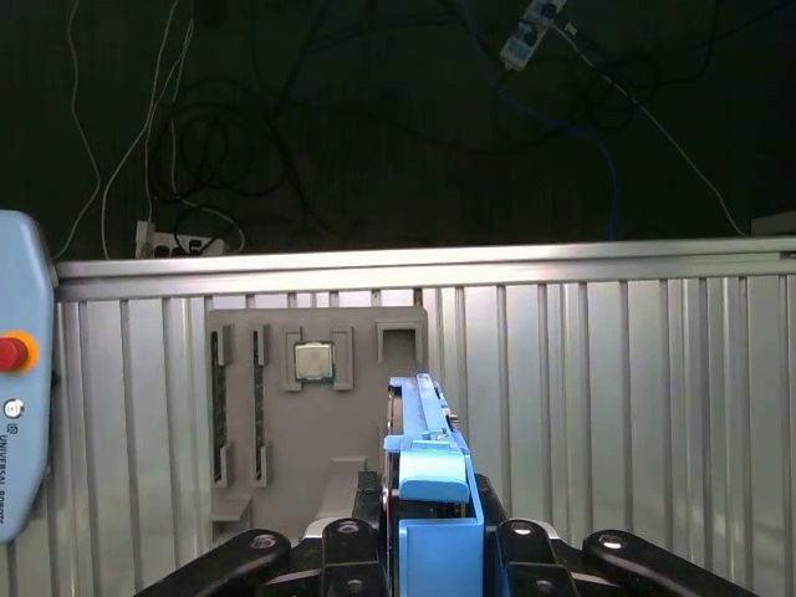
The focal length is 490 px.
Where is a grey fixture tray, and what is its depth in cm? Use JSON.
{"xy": [268, 428], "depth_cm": 46.1}
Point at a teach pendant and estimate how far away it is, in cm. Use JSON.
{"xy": [20, 424], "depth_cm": 42.9}
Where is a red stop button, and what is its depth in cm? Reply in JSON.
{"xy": [10, 353], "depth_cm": 41.1}
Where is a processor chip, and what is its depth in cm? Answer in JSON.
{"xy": [314, 360], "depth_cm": 45.0}
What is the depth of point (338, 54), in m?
1.295
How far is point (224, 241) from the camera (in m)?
1.303
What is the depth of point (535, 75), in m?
1.305
